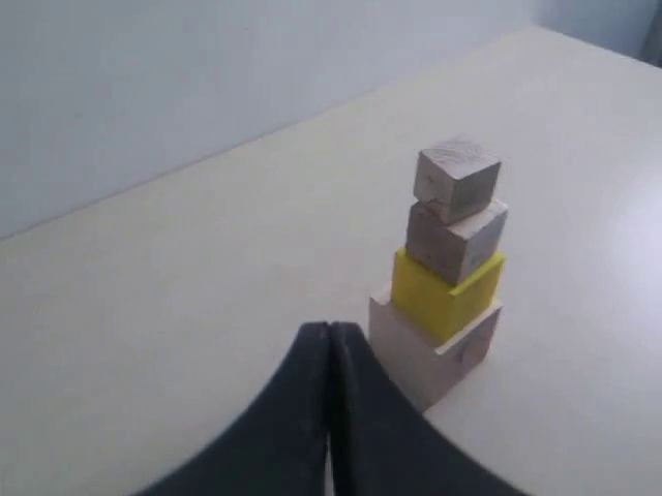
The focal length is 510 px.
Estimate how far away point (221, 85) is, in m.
0.70
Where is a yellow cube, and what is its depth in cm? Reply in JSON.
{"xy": [442, 307], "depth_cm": 38.0}
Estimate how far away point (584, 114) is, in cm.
78.4
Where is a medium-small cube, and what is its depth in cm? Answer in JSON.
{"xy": [456, 171], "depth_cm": 32.3}
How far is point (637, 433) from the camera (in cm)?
42.1
